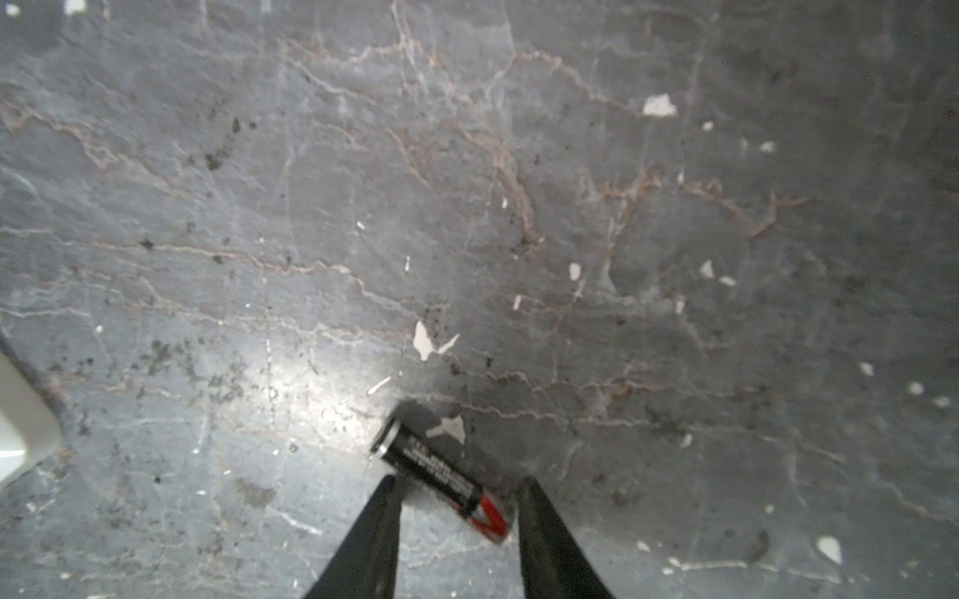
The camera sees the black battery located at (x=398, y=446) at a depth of 4 inches.
